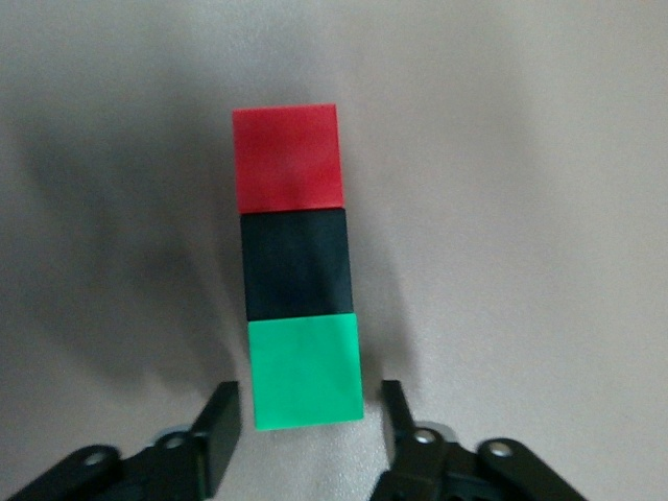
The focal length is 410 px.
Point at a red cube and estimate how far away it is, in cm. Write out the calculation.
Location: (287, 156)
Endpoints: (284, 107), (291, 211)
Span in the image = sqrt((291 - 284)^2 + (211 - 107)^2) = 104 px
Real span: about 3.3 cm
Distance from the camera = focal length * real span / span in the image = 410 * 3.3 / 104 = 13.0 cm
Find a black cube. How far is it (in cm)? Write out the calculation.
Location: (296, 263)
Endpoints: (292, 211), (300, 317)
Span in the image = sqrt((300 - 292)^2 + (317 - 211)^2) = 106 px
Real span: about 3.3 cm
Distance from the camera = focal length * real span / span in the image = 410 * 3.3 / 106 = 12.8 cm
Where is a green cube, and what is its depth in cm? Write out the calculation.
Location: (305, 373)
Endpoints: (252, 376), (360, 367)
Span in the image = sqrt((360 - 252)^2 + (376 - 367)^2) = 108 px
Real span: about 3.3 cm
Distance from the camera = focal length * real span / span in the image = 410 * 3.3 / 108 = 12.5 cm
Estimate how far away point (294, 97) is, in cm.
16.8
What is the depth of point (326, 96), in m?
0.17
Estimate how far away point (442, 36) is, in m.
0.17
